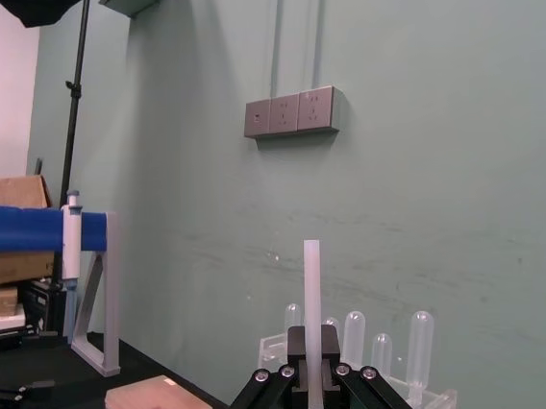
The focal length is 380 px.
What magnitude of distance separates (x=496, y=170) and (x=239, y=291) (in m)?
0.65

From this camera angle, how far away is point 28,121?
2386mm

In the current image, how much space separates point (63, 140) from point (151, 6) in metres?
0.95

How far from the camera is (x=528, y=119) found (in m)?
0.56

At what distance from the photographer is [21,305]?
168.8 centimetres

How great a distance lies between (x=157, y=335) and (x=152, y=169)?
555 mm

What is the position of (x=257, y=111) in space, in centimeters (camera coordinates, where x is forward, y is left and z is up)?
(93.0, 3.8, 22.7)

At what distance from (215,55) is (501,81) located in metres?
0.79

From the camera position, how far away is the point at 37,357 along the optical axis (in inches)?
27.05

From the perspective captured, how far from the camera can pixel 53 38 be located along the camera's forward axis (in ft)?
7.30

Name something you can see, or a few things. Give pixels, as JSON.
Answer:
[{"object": "clamped stirring rod", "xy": [312, 294]}]

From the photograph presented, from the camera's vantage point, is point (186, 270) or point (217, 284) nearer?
point (217, 284)

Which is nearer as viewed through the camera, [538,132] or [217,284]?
[538,132]

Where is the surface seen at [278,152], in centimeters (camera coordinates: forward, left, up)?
(91.6, -1.3, 12.6)

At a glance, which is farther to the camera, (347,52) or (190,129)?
(190,129)

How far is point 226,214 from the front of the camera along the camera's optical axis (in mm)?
1035

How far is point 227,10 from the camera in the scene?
1098 mm

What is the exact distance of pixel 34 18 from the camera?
44.33 inches
